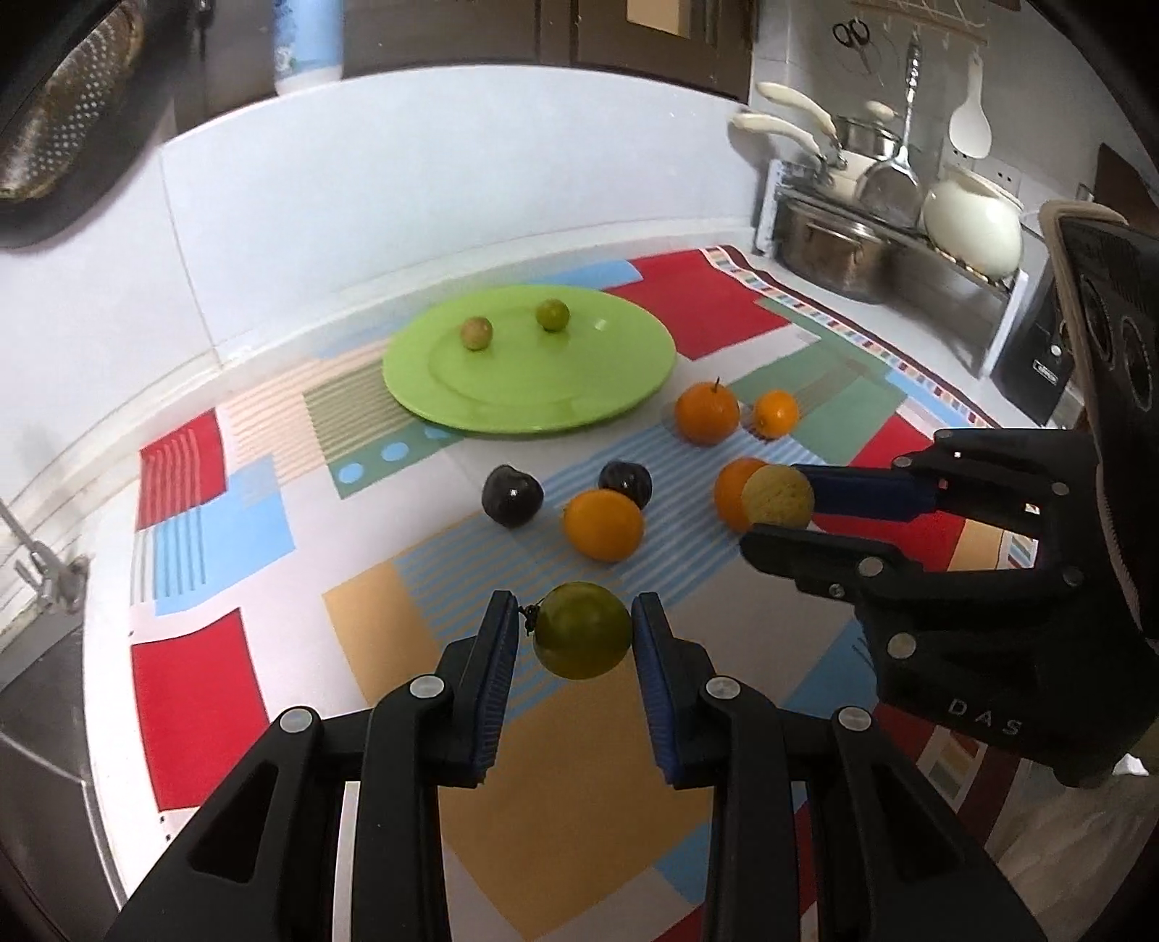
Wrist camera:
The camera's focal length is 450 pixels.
Do you know how wide the green round fruit near <581, 629> is?
2.8 cm.
Measure the green round fruit near <581, 629> to the green plate near <630, 377>, straight line.
22.1 cm.
Depth-wise, which is further back, the green round fruit near <581, 629> or the green plate near <630, 377>?
The green plate.
